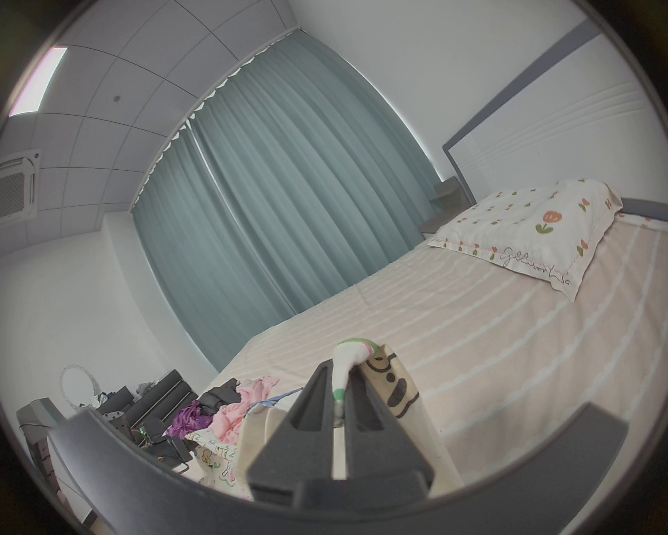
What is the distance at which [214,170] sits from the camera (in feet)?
4.666

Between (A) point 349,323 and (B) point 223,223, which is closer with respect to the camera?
(A) point 349,323

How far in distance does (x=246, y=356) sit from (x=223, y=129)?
202.3 centimetres

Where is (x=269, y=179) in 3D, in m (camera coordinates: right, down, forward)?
(-0.545, -0.747, 1.385)

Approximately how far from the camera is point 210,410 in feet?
1.570

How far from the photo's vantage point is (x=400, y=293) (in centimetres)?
65.3

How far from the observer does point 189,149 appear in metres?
1.403

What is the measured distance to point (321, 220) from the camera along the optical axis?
1.415m

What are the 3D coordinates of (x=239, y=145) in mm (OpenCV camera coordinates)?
(-869, -1123, 1340)

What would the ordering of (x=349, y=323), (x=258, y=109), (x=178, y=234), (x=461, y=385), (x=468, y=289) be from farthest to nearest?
(x=178, y=234) > (x=258, y=109) > (x=349, y=323) > (x=468, y=289) > (x=461, y=385)

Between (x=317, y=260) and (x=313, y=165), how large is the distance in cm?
76.9

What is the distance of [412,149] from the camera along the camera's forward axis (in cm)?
118.3

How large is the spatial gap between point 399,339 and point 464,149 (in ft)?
3.330

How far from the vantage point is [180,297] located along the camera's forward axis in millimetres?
1871

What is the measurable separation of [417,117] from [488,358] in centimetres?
139.3

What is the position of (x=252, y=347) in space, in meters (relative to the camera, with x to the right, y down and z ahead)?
(-0.580, 0.565, 1.161)

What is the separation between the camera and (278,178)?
137.4 cm

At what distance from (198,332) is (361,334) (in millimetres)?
2397

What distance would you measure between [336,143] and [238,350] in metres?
2.385

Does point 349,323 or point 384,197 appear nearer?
point 349,323

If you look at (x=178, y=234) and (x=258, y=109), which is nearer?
(x=258, y=109)

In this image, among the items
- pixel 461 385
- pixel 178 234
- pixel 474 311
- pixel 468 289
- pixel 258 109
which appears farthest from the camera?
pixel 178 234

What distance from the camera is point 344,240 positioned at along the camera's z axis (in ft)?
4.674
